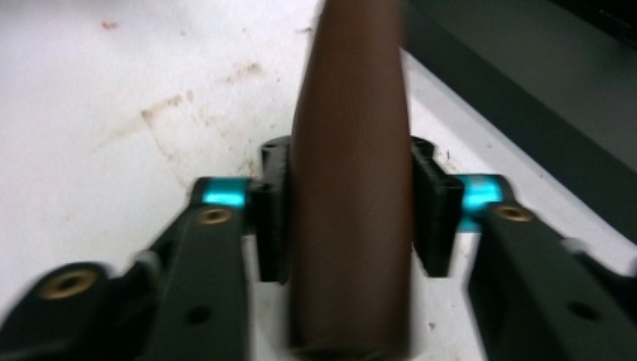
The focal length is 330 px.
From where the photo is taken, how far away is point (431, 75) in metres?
0.205

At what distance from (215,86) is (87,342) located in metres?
0.171

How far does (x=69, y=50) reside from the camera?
21.0cm

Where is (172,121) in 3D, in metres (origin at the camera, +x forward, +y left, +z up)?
(0.181, 0.081, 0.033)

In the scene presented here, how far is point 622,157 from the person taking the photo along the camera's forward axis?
141 mm

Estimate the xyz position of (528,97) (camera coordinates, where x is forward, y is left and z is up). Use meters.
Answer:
(0.161, -0.104, 0.041)

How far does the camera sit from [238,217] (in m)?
0.074

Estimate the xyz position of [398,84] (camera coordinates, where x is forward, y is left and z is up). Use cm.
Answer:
(9.6, -2.4, 2.8)

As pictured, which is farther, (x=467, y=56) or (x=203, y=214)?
(x=467, y=56)

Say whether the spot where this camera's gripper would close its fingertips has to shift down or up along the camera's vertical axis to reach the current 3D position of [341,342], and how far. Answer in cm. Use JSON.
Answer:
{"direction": "down", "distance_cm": 3.0}

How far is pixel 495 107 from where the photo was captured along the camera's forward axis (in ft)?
0.590

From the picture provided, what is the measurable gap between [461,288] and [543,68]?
0.161 meters

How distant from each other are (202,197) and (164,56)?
0.538 feet

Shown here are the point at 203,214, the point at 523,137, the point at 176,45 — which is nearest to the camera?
the point at 203,214

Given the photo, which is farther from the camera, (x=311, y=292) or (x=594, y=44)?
(x=594, y=44)

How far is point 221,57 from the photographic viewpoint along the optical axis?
0.209m

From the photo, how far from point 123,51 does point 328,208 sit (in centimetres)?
20.1

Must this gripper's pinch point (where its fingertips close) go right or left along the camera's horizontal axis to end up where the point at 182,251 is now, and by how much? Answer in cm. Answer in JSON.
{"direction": "left", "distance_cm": 3.5}

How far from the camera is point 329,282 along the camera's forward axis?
0.078m

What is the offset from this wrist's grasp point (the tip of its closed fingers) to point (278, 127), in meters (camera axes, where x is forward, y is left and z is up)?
(0.069, 0.031, 0.036)

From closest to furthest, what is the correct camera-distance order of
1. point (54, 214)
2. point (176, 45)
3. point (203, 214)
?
point (203, 214), point (54, 214), point (176, 45)

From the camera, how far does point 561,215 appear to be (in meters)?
0.157

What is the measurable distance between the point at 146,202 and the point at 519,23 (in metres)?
0.269

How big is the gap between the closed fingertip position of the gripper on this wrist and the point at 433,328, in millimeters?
67

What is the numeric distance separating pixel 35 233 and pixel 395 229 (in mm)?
160

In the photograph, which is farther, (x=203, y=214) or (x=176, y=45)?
(x=176, y=45)

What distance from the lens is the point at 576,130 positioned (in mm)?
149
